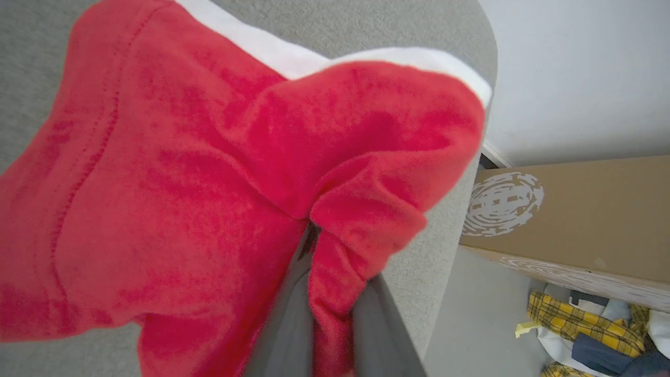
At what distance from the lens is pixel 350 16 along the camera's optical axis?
7.50 inches

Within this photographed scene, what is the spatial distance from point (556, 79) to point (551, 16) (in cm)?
11.0

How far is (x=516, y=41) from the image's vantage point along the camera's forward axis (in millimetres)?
387

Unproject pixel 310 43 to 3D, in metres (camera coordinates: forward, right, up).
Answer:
(0.168, -0.017, 0.108)

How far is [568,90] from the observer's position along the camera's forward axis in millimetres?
421

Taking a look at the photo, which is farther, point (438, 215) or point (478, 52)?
point (478, 52)

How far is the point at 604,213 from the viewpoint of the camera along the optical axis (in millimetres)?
502

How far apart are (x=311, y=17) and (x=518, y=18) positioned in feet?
1.207

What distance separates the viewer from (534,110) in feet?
1.595

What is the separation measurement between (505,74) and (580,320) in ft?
3.097

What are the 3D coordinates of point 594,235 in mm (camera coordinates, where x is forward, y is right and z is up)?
(502, 519, -54)

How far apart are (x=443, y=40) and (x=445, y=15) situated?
3.5cm

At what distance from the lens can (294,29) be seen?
16.3cm

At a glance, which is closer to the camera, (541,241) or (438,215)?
(438,215)

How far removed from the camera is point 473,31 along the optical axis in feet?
0.909

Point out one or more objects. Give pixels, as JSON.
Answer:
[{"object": "garment", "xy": [172, 173]}]

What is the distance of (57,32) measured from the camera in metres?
0.105

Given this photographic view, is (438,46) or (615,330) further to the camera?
(615,330)
